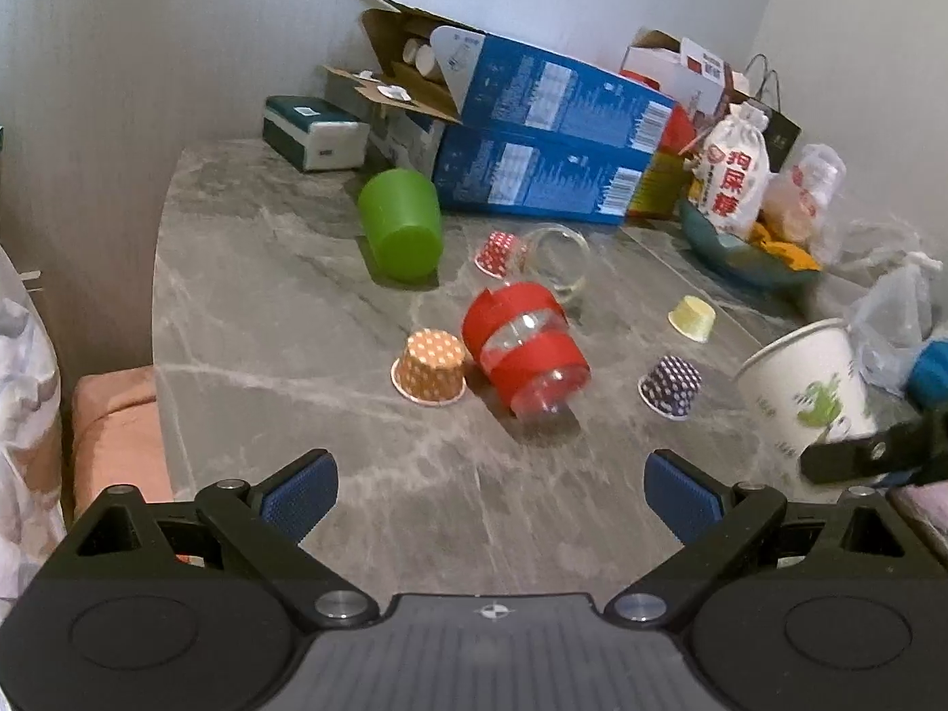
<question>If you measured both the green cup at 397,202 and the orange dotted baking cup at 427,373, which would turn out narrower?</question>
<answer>orange dotted baking cup</answer>
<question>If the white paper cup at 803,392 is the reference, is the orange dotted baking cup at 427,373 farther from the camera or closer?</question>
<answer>farther</answer>
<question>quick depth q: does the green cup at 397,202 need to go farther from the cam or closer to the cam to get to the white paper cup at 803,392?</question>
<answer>closer</answer>
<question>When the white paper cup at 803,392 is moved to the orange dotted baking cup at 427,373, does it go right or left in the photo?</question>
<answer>left</answer>
